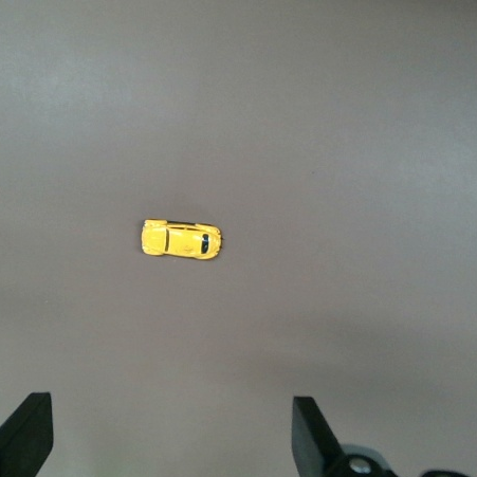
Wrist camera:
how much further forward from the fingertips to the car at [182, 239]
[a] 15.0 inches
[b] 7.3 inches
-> a
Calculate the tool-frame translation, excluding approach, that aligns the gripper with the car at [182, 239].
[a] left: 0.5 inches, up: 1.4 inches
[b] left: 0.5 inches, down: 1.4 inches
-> a
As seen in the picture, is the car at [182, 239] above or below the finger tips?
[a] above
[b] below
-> a
